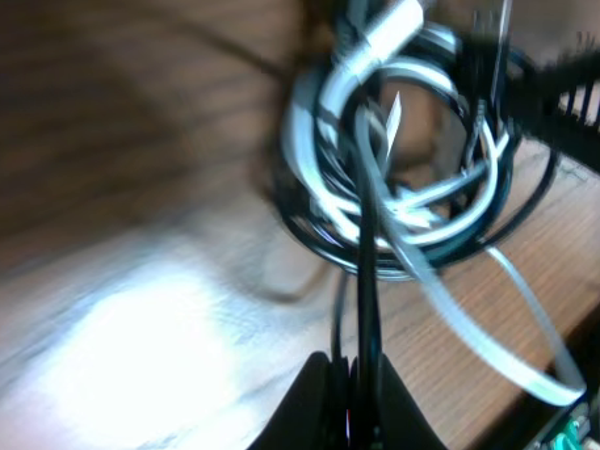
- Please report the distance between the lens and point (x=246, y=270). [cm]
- ~14.5cm
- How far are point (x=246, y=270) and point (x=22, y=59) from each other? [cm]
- ~8.1cm
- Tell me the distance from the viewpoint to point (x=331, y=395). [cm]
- ~7.7cm
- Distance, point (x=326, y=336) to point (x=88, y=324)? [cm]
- ~8.2cm
